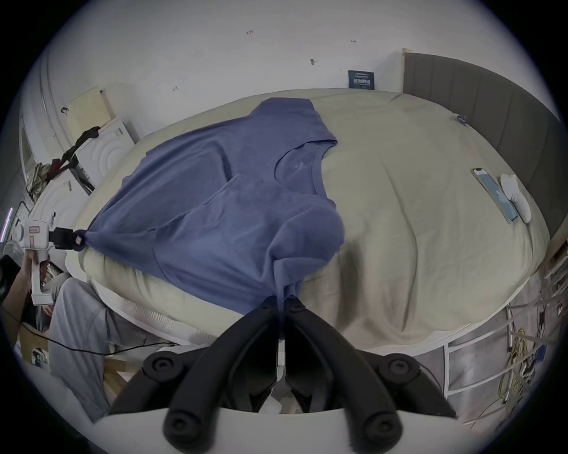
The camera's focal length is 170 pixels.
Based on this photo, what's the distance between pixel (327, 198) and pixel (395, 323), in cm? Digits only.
15

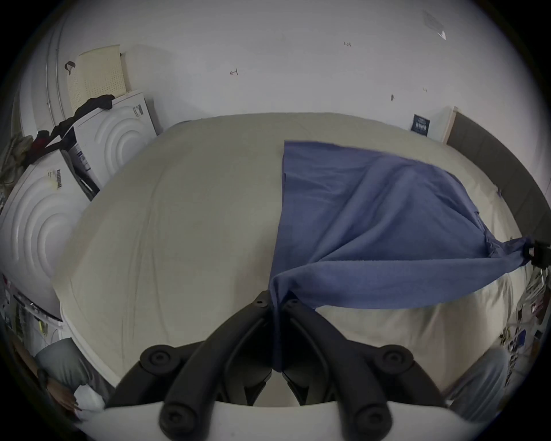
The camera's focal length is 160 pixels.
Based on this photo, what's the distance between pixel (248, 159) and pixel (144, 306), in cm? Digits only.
36

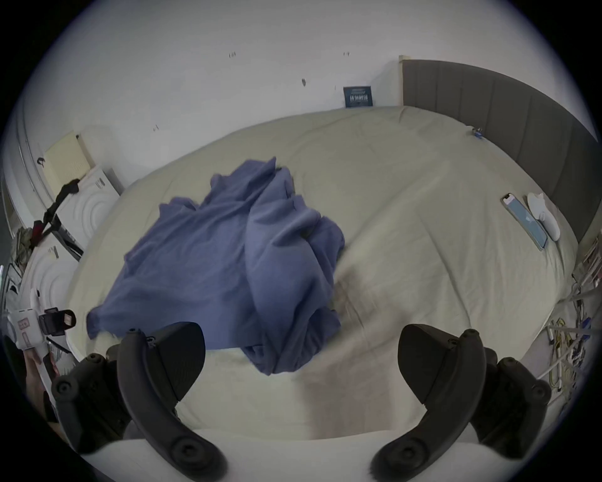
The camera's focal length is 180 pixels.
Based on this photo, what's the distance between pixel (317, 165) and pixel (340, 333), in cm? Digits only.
32

